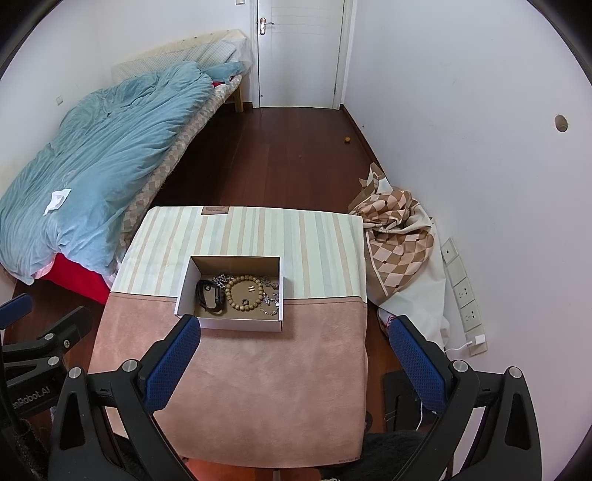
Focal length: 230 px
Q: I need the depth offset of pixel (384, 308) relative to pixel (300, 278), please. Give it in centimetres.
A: ~31.4 cm
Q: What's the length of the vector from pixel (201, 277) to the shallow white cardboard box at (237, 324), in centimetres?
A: ~15.2 cm
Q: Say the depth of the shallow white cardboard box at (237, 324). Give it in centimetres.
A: ~35.6 cm
